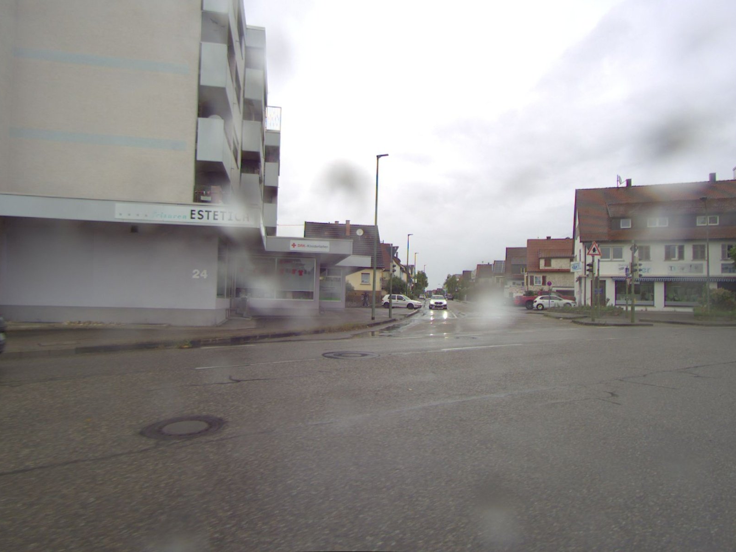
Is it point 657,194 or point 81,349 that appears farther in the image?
point 657,194

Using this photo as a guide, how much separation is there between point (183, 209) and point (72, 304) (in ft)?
17.1

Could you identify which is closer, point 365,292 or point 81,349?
point 81,349

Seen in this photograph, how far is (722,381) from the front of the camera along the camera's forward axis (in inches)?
301

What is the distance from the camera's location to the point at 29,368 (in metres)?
7.22

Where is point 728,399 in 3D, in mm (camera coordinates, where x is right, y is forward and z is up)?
(4948, 6403, -1627)

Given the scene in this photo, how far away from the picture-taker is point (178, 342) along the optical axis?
1174 cm

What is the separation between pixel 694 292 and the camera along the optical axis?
121ft

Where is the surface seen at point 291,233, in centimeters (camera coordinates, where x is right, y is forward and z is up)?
(-392, 2287, 207)

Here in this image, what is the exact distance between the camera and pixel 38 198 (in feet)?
46.2

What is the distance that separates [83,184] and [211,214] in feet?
16.2

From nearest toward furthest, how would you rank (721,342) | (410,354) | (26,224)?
1. (410,354)
2. (721,342)
3. (26,224)

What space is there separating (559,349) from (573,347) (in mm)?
938

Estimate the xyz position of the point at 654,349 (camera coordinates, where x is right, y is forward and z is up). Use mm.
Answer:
(7130, 11547, -1771)

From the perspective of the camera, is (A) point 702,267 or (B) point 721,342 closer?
(B) point 721,342

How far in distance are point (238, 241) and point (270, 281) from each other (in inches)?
111

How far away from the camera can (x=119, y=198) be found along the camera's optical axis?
14557mm

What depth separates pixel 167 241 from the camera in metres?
16.2

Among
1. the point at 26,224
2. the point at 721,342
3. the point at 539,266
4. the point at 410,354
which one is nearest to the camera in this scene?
the point at 410,354

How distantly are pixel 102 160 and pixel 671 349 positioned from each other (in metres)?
18.5

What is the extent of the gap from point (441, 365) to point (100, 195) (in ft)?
40.7

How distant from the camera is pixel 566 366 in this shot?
28.4ft

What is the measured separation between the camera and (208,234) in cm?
1654
